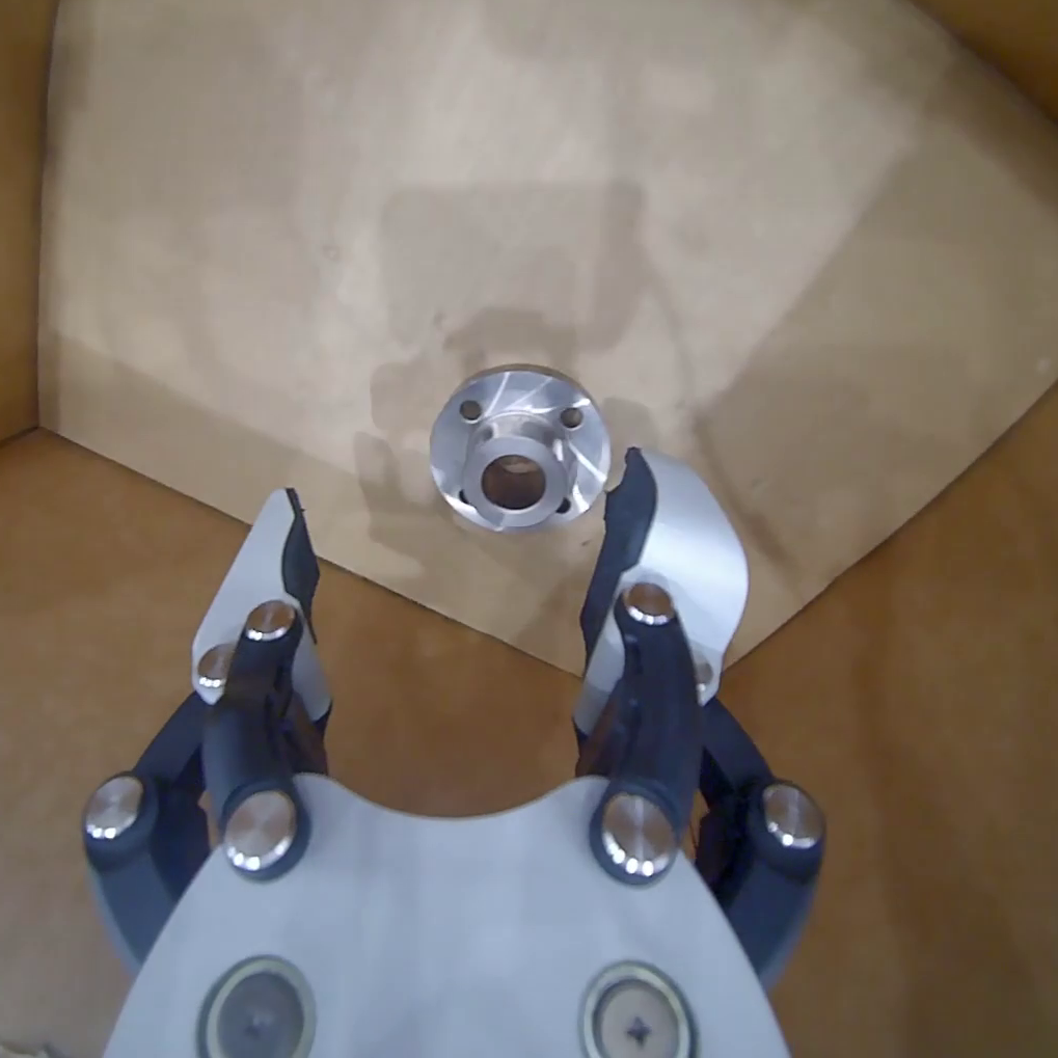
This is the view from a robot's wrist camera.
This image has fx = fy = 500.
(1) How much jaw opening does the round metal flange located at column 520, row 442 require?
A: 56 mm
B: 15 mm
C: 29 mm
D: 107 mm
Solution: A
